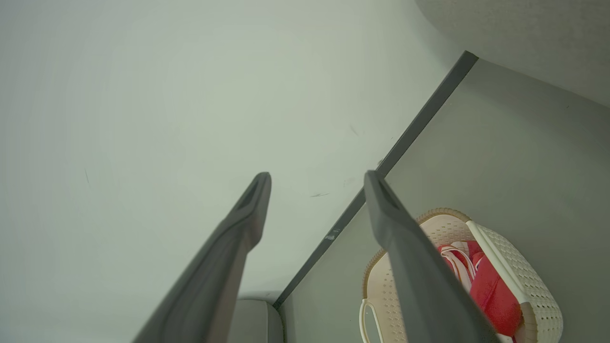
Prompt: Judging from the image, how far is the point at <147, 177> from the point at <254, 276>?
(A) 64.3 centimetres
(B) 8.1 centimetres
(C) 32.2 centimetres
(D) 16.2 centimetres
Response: A

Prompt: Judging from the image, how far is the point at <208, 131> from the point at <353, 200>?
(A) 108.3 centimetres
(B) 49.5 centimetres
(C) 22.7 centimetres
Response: B

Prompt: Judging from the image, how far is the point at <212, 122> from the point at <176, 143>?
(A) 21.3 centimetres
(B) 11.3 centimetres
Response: B

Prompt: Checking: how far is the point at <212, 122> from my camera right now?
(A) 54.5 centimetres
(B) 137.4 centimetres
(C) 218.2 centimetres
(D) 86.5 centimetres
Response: A

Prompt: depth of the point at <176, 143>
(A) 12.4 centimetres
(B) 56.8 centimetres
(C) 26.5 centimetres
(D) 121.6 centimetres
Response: B

